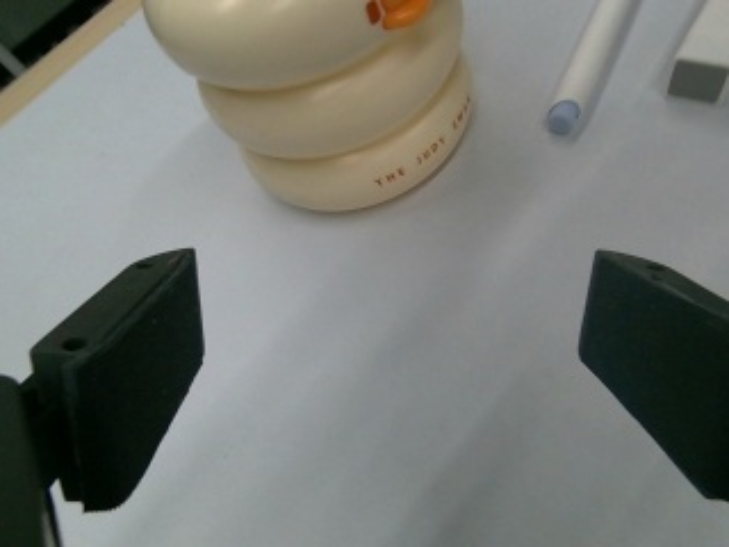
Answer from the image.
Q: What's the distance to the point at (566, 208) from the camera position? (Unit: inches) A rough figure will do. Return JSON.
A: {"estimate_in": 7}
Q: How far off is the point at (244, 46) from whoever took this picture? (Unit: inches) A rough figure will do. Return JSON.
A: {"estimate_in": 5}
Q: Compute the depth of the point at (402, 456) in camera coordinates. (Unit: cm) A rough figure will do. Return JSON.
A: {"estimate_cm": 16}
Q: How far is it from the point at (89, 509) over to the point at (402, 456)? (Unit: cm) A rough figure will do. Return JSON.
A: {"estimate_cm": 10}
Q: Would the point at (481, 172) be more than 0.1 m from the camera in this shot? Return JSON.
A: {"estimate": true}
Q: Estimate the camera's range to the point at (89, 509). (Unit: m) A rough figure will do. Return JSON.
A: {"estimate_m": 0.07}
